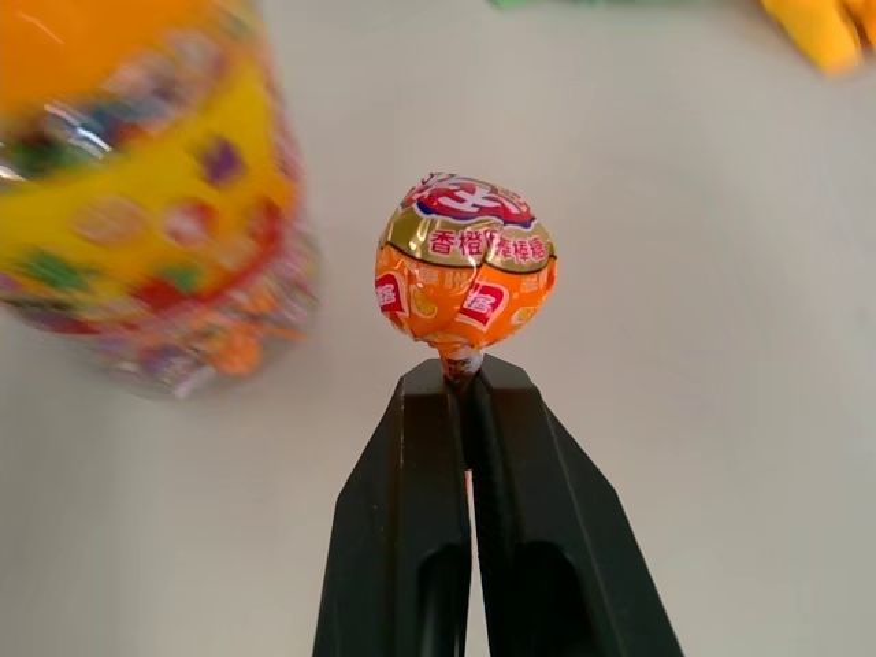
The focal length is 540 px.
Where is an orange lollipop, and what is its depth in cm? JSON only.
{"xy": [466, 263], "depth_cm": 7.9}
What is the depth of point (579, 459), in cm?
7.0
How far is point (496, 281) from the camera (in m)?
0.08
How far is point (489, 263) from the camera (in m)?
0.08
